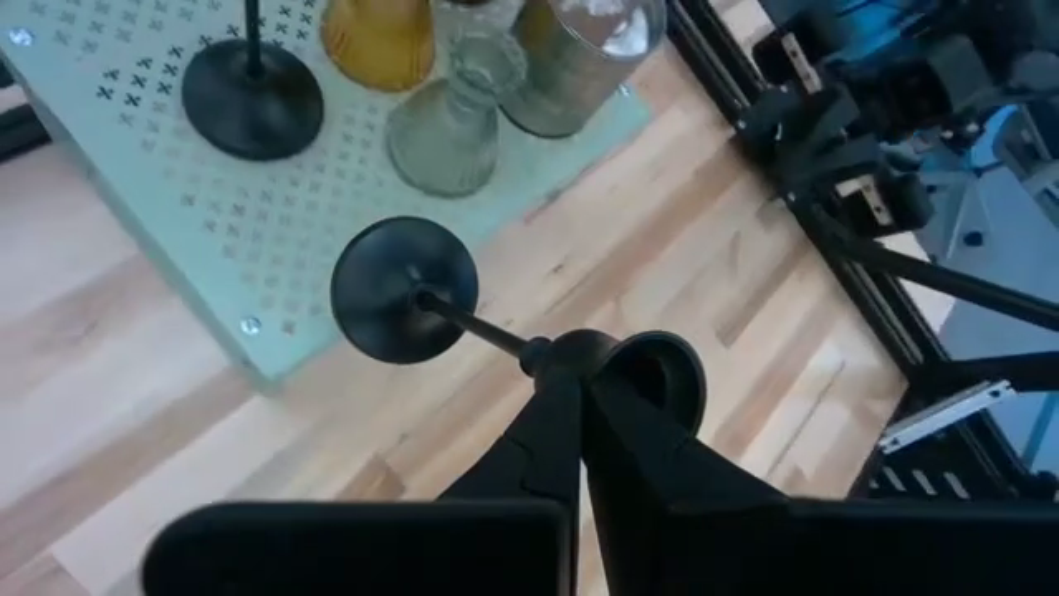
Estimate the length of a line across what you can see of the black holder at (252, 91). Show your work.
True size: about 6.8 cm
Opposite edges: (212, 45), (293, 154)
Apparent size = sqrt((293 - 212)^2 + (154 - 45)^2) = 136 px
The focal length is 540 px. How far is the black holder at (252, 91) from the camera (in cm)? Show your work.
Distance from the camera = focal length * true size / apparent size = 540 * 6.8 / 136 = 27.0 cm
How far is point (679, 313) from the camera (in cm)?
57.6
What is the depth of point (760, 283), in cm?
63.5
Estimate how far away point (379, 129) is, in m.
0.319
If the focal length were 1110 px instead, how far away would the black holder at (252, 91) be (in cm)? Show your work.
Distance from the camera = focal length * true size / apparent size = 1110 * 6.8 / 136 = 55.5 cm
